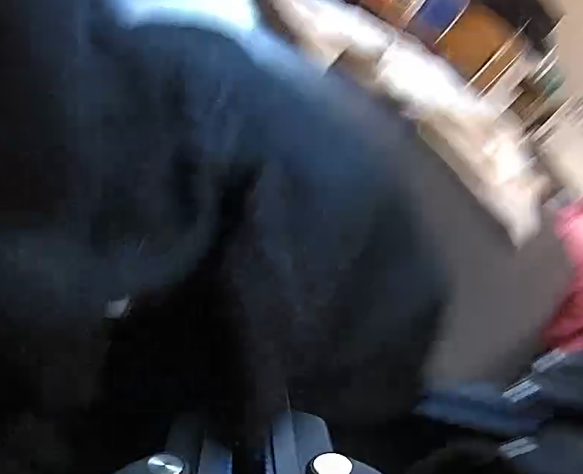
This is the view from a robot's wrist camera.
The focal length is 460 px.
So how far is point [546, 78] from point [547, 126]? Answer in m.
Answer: about 0.314 meters
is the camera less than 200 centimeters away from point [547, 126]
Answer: no
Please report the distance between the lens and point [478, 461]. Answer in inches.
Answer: about 6.1 inches
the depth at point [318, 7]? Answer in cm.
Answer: about 56.6 centimeters
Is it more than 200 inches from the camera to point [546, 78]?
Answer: no
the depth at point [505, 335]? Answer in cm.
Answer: about 36.0 centimeters
